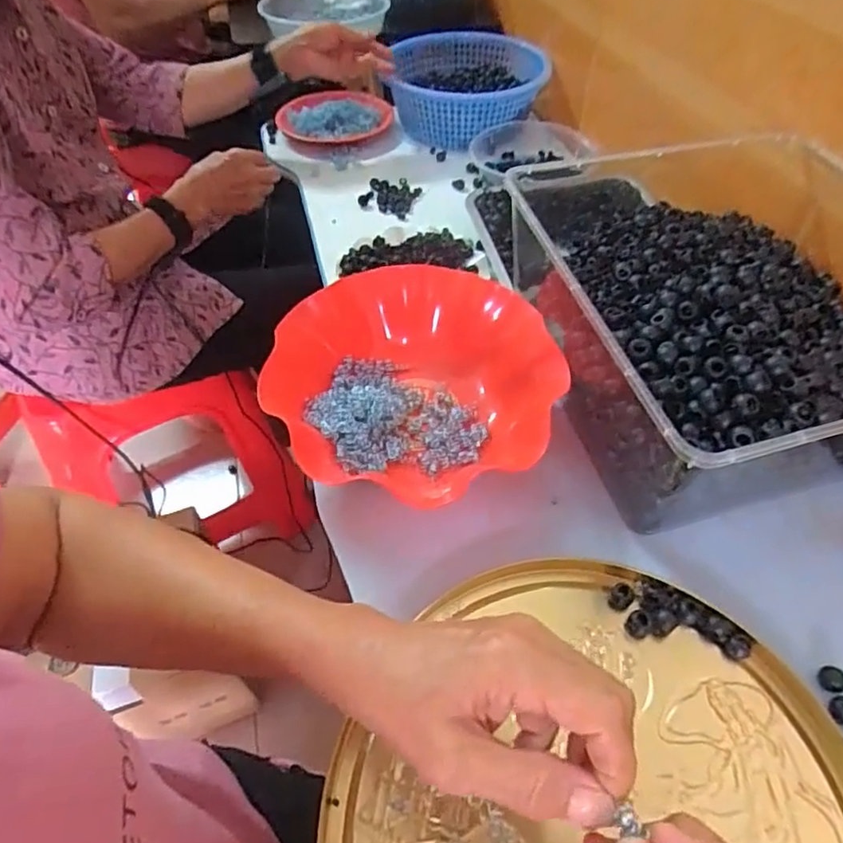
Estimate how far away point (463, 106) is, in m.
0.95
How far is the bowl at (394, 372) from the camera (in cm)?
49.3
